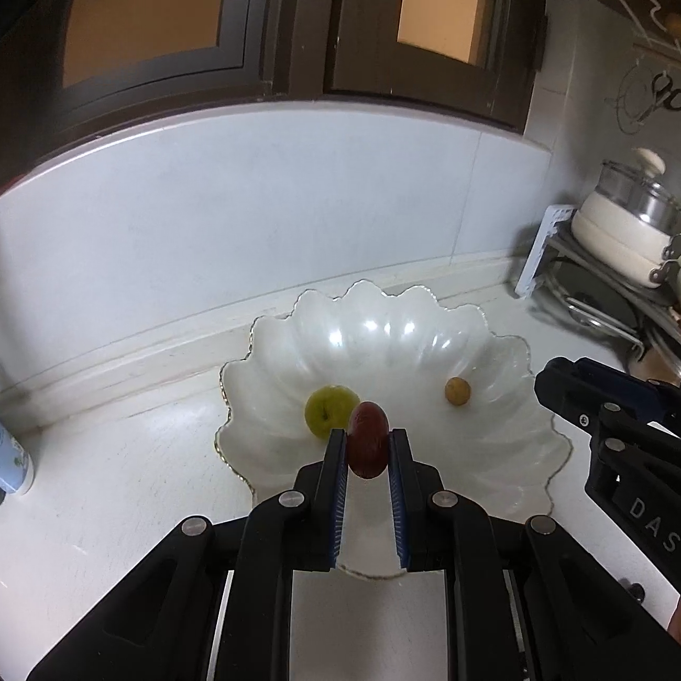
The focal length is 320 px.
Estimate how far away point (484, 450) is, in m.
0.275
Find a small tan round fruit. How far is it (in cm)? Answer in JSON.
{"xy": [458, 392], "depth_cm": 30.3}
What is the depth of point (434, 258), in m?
0.417
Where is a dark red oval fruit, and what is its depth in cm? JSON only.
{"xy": [369, 446], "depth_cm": 11.6}
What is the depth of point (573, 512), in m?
0.239
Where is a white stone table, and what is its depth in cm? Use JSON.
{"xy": [109, 498], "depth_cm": 20.1}
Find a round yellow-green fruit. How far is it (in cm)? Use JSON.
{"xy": [332, 412], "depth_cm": 24.6}
